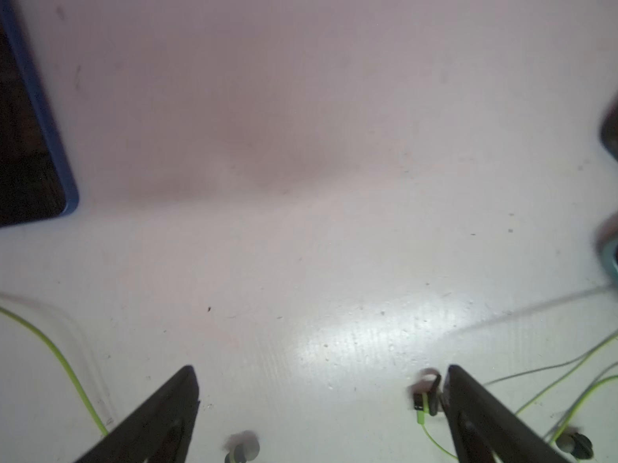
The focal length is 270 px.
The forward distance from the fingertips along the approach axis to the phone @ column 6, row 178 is 0.077 meters.
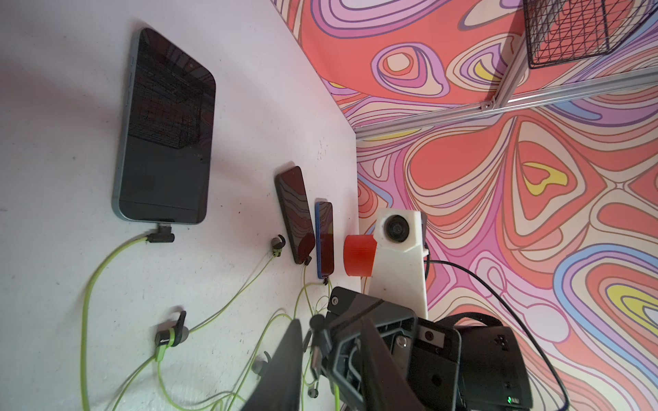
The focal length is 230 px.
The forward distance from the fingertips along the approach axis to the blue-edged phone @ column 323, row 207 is 0.360 meters.
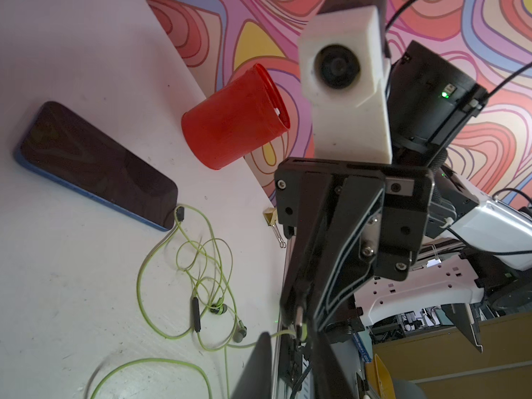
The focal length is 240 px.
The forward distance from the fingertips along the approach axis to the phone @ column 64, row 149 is 0.155 meters.
